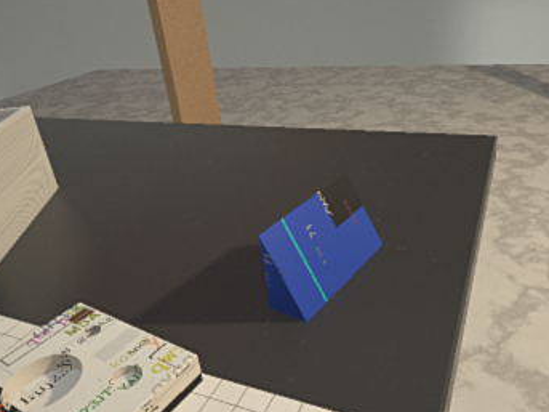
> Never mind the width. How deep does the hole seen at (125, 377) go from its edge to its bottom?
0.5 cm.
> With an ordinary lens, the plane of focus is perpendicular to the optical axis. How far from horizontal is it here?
64°.
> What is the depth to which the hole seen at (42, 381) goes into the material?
1.0 cm.
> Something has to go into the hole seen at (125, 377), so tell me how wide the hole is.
1.5 cm.
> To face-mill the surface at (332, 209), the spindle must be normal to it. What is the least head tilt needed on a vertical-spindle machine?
61°.
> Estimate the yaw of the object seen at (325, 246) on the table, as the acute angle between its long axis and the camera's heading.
41°.
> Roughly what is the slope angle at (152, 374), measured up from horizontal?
0°.
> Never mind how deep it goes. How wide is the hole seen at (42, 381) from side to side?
3.5 cm.
